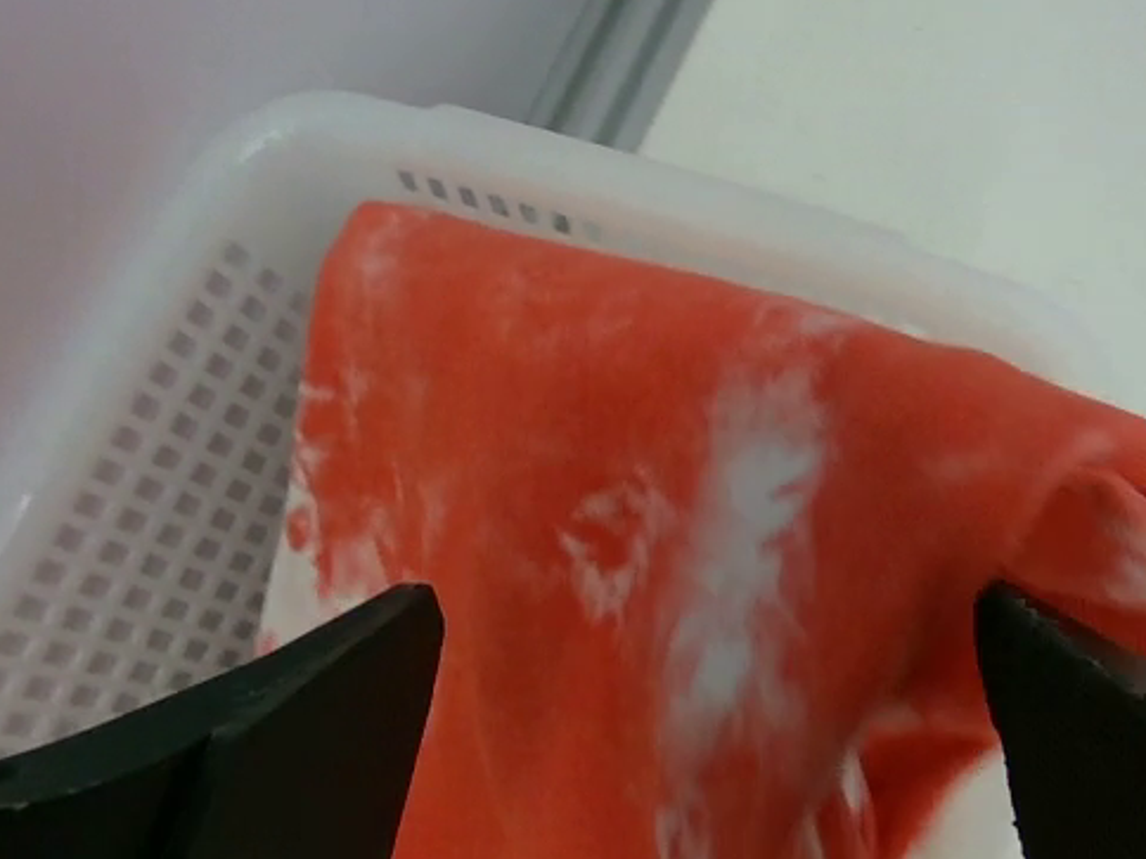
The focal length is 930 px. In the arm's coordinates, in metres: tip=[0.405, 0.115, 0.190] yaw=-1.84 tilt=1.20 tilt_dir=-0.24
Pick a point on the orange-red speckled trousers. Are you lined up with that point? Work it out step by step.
Orange-red speckled trousers: pixel (702, 557)
Where the gripper would land if lowered straight down: (706, 627)
Offset right in the image ≈ -0.001 m
Offset up in the image ≈ 0.013 m
Image right, in the arm's axes = (cos(yaw), sin(yaw)) = (cos(-1.84), sin(-1.84)) = (-0.266, -0.964)
Image up, in the arm's axes = (-sin(yaw), cos(yaw)) = (0.964, -0.266)
Move = offset right × image right + offset up × image up = -0.001 × (-0.266, -0.964) + 0.013 × (0.964, -0.266) = (0.013, -0.002) m
Goal = tip + move = (0.405, 0.115) + (0.013, -0.002) = (0.418, 0.113) m
Distance to move = √(0.013² + (-0.002)²) = 0.013 m
Lined up (within 0.02 m)? 0.013 < 0.02, so yes
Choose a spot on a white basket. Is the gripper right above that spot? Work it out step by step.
White basket: pixel (467, 143)
Where the gripper would land if lowered straight down: (706, 627)
Offset right in the image ≈ -0.071 m
Offset up in the image ≈ 0.145 m
Image right, in the arm's axes = (cos(yaw), sin(yaw)) = (cos(-1.84), sin(-1.84)) = (-0.266, -0.964)
Image up, in the arm's axes = (-sin(yaw), cos(yaw)) = (0.964, -0.266)
Move = offset right × image right + offset up × image up = -0.071 × (-0.266, -0.964) + 0.145 × (0.964, -0.266) = (0.159, 0.030) m
Goal = tip + move = (0.405, 0.115) + (0.159, 0.030) = (0.564, 0.145) m
Distance to move = √(0.159² + 0.030²) = 0.162 m
Lined up (within 0.02 m)? 0.162 ≥ 0.02, so no
